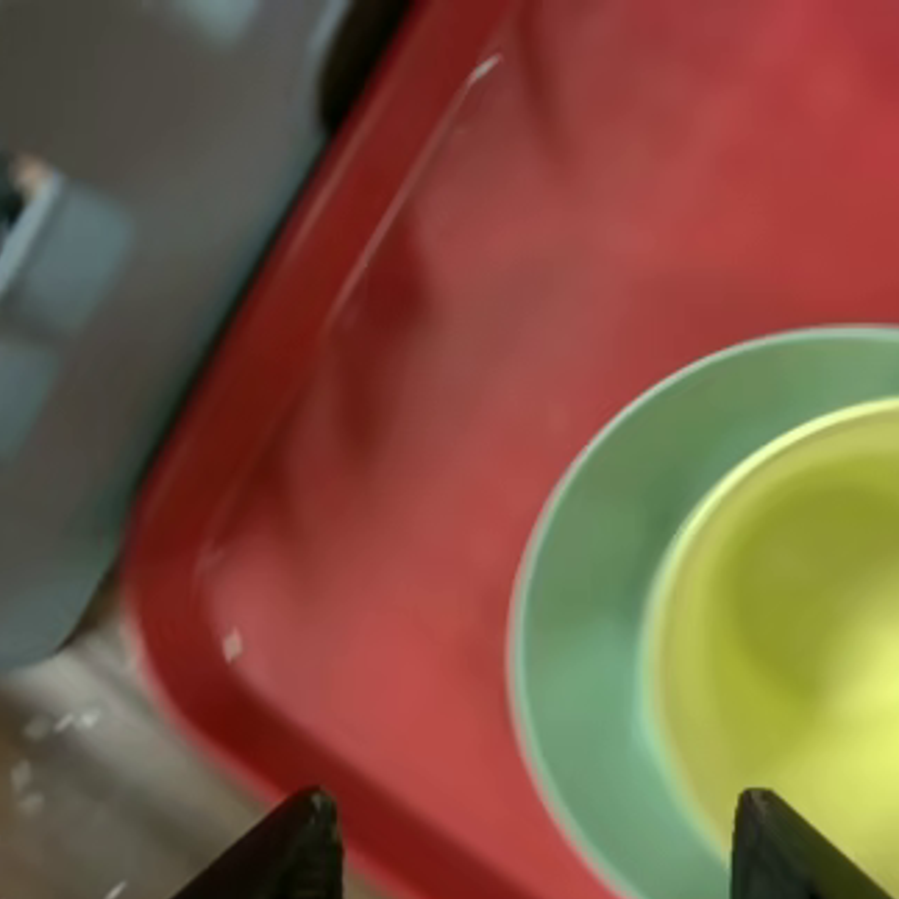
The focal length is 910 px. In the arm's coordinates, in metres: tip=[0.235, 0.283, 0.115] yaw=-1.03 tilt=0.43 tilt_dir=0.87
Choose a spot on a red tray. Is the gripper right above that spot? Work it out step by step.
Red tray: pixel (638, 182)
Where the gripper would land: (600, 661)
Gap right in the picture ≈ 0.006 m
Gap up in the picture ≈ 0.106 m
Picture right, in the arm's axes = (cos(yaw), sin(yaw)) = (cos(-1.03), sin(-1.03)) = (0.515, -0.857)
Picture up, in the arm's axes = (-sin(yaw), cos(yaw)) = (0.857, 0.515)
Move = gap right · picture right + gap up · picture up = 0.006 · (0.515, -0.857) + 0.106 · (0.857, 0.515) = (0.094, 0.049) m
Goal = tip + move = (0.235, 0.283) + (0.094, 0.049) = (0.329, 0.332) m
Length of the move = √(0.094² + 0.049²) = 0.106 m
Lined up (within 0.02 m)? 0.106 ≥ 0.02, so no
